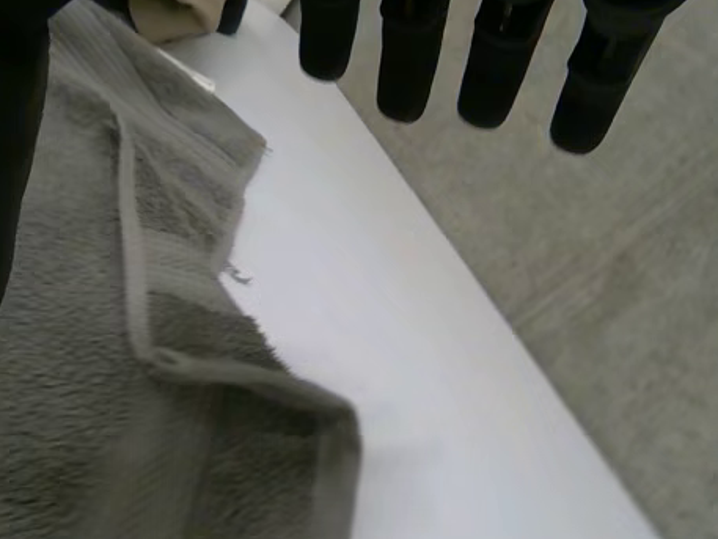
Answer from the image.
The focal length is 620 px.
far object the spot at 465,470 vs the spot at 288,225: the spot at 288,225
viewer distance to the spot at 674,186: 53.9 cm
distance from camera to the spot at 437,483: 33.6 cm
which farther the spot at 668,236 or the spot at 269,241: the spot at 668,236
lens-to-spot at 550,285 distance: 59.3 cm
